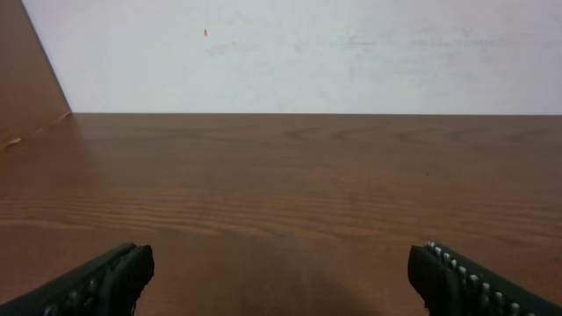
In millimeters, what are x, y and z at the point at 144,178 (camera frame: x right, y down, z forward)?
(-208, 31, 426)

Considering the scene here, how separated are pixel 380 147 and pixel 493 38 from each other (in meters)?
0.30

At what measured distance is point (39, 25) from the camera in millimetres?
567

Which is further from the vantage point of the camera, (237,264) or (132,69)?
(132,69)

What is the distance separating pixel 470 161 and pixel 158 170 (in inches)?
19.13

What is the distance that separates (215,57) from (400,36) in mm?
358

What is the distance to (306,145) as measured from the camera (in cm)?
49.9

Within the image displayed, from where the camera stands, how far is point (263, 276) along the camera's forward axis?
0.28 m

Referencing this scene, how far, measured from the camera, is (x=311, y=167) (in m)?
0.44

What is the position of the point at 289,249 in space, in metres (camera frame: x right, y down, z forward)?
(0.007, 0.098, 0.305)

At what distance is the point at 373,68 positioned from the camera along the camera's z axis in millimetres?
558

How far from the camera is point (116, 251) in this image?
83mm

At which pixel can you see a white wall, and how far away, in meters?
[299, 53], 0.555 meters

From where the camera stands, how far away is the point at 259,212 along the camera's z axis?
35.6 centimetres

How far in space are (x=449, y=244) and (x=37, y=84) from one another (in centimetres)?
77.7

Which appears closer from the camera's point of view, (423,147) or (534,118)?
(423,147)

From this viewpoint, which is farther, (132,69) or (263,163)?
(132,69)

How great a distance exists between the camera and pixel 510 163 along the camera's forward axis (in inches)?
17.07
